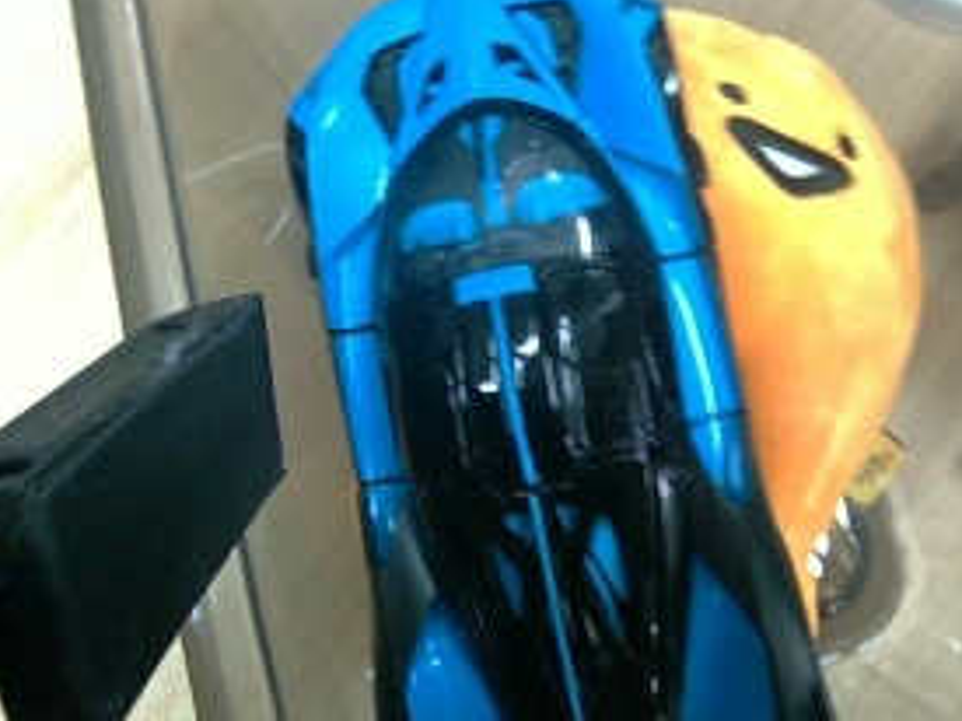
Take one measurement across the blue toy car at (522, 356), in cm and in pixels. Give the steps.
Real size ≈ 6.1 cm
Edges: (340, 386), (724, 323)
Size in the image = sqrt((724 - 340)^2 + (386 - 323)^2) = 389 px
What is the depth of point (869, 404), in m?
0.145
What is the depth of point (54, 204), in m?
0.236
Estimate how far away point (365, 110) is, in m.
0.126
